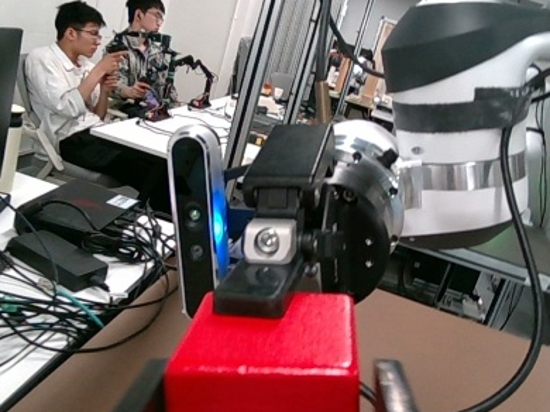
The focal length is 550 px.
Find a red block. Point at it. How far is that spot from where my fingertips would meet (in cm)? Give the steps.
Where the fingertips would meet: at (273, 384), depth ≈ 16.4 cm
Red block: at (261, 391), depth ≈ 13.3 cm
Forward = object depth − fingertip depth = 13.3 − 16.4 = -3.1 cm
Right of the fingertips ≈ -0.1 cm
Down from the fingertips ≈ -1.0 cm
Distance = √(forward² + right² + down²) = √((-3.1)² + (-0.1)² + (-1.0)²) = 3.3 cm
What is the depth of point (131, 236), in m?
1.231
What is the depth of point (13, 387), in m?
0.741
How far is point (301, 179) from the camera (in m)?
0.193
